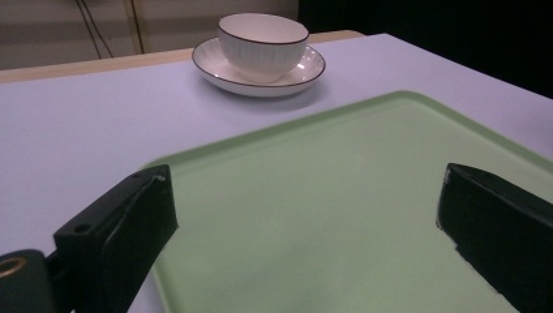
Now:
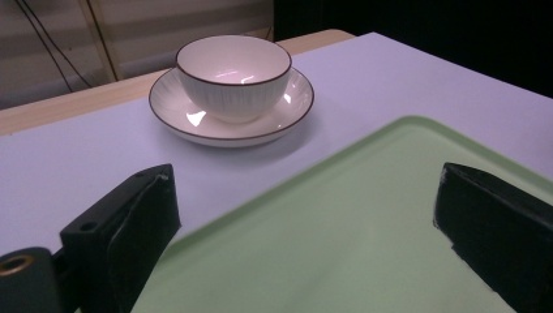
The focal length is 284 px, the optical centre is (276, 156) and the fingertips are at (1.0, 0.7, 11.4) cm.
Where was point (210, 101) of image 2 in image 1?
[242, 56]
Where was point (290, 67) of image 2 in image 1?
[307, 38]
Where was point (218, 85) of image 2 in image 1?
[250, 42]
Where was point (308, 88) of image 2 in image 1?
[320, 60]
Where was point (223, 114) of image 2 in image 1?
[251, 70]
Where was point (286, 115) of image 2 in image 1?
[300, 78]
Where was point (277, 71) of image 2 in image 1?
[296, 38]
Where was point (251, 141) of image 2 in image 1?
[270, 90]
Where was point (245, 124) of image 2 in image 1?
[266, 83]
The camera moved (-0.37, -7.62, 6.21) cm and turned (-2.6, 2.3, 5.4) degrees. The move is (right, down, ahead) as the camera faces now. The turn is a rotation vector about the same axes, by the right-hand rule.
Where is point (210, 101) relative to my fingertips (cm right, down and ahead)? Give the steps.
Same point in image 1: (242, 56)
Lens distortion: small
Corrected for the turn = (242, 56) rotated by (2.6, -2.3, -5.4) degrees = (220, 45)
Shift in y = 45 - 101 = -56 px
Pixels from centre = 45 - 156 = -111 px
Depth = (focal length × move down - pixels from centre × move ahead) / shift = (284 × (-7.62) - (-111) × 6.21) / (-56) = (-2164.08 - (-689.31)) / (-56) = -1474.77 / (-56) = 26.3 cm
Right of the camera = (x - centre x) × depth / focal length = (210 - 276) × 26.3 / 284 = -6.1 cm
Down from the camera = (y - centre y) × depth / focal length = (101 - 156) × 26.3 / 284 = -5.1 cm
From the fingertips = (right, down, depth) - fingertips = (-6.1, -5.1, 26.3) - (1.0, 0.7, 11.4) = (-7.1, -5.8, 14.9) cm
Would the fingertips close on that exact spot? no
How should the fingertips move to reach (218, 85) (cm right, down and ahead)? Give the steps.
Same point in image 1: (250, 42)
Lens distortion: small
Corrected for the turn = (250, 42) rotated by (2.6, -2.3, -5.4) degrees = (226, 30)
Shift in y = 30 - 85 = -55 px
Pixels from centre = 30 - 156 = -126 px
Depth = (focal length × move down - pixels from centre × move ahead) / shift = (284 × (-7.62) - (-126) × 6.21) / (-55) = (-2164.08 - (-782.46)) / (-55) = -1381.62 / (-55) = 25.1 cm
Right of the camera = (x - centre x) × depth / focal length = (218 - 276) × 25.1 / 284 = -5.1 cm
Down from the camera = (y - centre y) × depth / focal length = (85 - 156) × 25.1 / 284 = -6.3 cm
From the fingertips = (right, down, depth) - fingertips = (-5.1, -6.3, 25.1) - (1.0, 0.7, 11.4) = (-6.1, -7.0, 13.7) cm
Would the fingertips close on that exact spot? no
